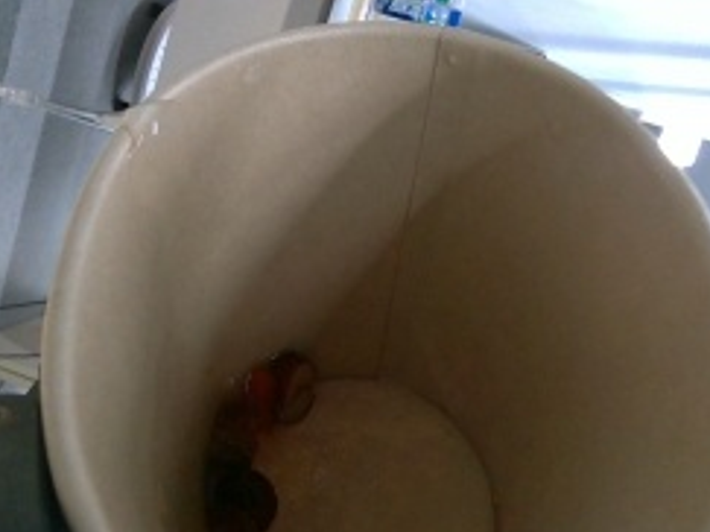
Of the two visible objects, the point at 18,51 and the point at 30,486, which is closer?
the point at 30,486

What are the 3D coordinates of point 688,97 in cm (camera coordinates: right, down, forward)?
(95.2, -48.4, 187.9)

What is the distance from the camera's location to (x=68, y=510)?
0.194 feet

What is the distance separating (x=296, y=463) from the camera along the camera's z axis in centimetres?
14.2

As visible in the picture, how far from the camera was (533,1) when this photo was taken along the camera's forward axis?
4.890 ft

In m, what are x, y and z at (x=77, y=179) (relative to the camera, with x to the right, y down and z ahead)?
(-0.830, -0.258, 1.836)

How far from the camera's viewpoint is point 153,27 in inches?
75.69

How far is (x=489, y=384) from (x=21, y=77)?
1573 mm

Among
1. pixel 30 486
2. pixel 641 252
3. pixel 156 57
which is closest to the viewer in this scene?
pixel 30 486

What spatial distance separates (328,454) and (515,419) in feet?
0.14

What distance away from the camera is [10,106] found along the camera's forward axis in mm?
1415

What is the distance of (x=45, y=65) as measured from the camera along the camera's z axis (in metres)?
1.48

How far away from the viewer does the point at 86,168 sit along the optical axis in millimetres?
1868

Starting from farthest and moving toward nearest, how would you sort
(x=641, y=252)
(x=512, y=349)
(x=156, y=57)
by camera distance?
(x=156, y=57)
(x=512, y=349)
(x=641, y=252)

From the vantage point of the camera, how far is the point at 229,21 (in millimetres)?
1410

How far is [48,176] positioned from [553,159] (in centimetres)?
180.9

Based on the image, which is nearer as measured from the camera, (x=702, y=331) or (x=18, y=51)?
(x=702, y=331)

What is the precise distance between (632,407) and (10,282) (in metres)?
1.84

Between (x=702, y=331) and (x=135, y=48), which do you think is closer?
(x=702, y=331)

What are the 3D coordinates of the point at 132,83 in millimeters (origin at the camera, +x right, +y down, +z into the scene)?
(-698, -574, 1936)

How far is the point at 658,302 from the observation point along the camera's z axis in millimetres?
83

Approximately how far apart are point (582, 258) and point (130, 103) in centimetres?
209.9

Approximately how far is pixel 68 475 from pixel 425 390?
0.11m
